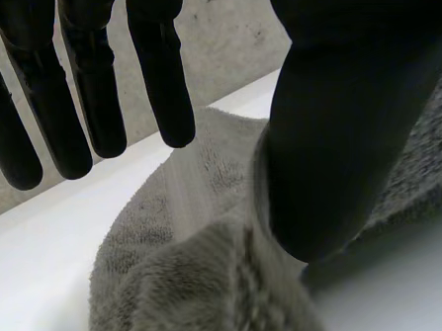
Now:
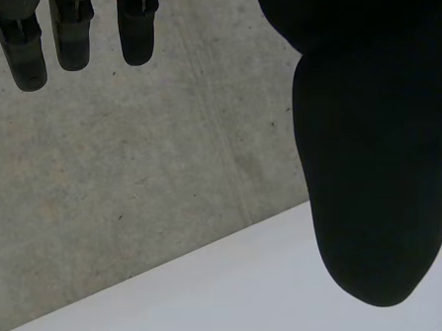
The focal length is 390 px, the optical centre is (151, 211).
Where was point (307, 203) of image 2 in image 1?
[232, 93]
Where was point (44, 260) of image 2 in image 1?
out of view
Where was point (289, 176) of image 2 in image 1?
[214, 68]
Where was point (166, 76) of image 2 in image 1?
out of view
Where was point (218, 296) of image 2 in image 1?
[143, 173]
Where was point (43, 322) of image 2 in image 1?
out of view
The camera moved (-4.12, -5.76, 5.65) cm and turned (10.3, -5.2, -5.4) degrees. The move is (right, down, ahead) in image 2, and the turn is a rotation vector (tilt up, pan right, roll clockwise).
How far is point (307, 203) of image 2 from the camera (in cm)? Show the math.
In image 1: (232, 93)
Lens distortion: small
Corrected for the turn = (232, 93) rotated by (-10.3, 5.2, 5.4) degrees = (274, 174)
Parallax in x = 274 − 307 = -33 px
Pixels from centre = 274 − 151 = 123 px
Depth = (focal length × move right − pixels from centre × move ahead) / parallax = (390 × (-4.12) − 123 × 5.65) / (-33) = (-1606.8 − 694.95) / (-33) = -2301.75 / (-33) = 69.8 cm
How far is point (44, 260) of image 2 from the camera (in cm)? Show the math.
In image 1: out of view, so can't triangulate
Depth by eye ≈ 61.3 cm
